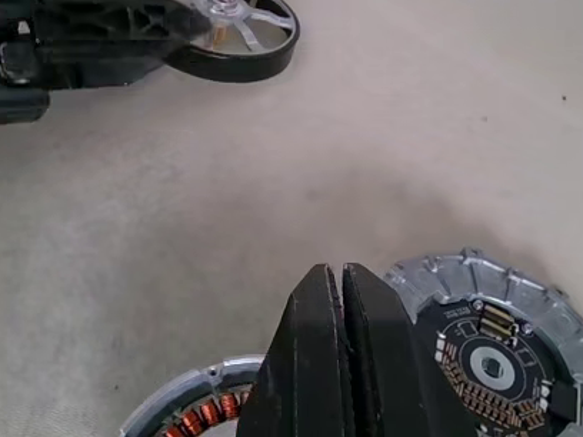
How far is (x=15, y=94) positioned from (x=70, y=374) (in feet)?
0.371

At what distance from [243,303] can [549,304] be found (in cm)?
11.2

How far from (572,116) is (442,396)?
24.9cm

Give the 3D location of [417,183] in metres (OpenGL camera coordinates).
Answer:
(0.056, 0.016, -0.251)

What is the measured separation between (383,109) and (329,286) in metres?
0.206

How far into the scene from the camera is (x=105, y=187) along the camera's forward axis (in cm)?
24.9

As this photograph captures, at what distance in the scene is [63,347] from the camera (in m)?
0.205

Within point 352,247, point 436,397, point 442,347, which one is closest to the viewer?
point 436,397

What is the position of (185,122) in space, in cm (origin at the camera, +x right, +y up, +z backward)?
(-5.2, 4.8, -27.5)

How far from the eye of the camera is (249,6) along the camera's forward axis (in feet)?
1.011

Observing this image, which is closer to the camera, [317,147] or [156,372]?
[156,372]

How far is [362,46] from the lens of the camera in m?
0.314

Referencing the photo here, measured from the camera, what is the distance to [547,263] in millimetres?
226

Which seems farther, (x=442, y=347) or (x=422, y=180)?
(x=422, y=180)

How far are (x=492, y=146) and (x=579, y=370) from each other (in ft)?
0.367

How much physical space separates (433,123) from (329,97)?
53 mm

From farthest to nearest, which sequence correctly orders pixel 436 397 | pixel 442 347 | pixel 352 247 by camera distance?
pixel 352 247 > pixel 442 347 > pixel 436 397

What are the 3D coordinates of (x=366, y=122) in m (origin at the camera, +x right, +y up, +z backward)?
(0.036, 0.047, -0.275)

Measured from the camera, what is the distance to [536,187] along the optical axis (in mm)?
250

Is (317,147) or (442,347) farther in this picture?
(317,147)

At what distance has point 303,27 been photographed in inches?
12.78

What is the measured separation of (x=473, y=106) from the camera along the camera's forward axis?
28.2 centimetres

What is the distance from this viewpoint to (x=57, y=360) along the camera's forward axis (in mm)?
202
